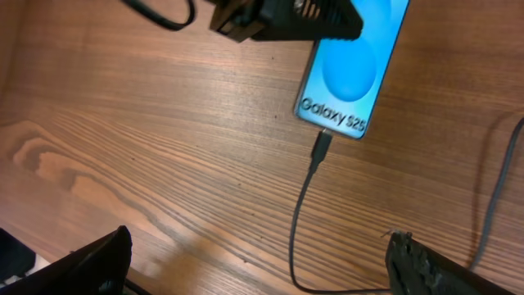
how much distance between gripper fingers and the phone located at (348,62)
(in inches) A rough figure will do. 7
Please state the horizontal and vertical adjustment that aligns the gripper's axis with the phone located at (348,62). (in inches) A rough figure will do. right 3; up 2
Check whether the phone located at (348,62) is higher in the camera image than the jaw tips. yes
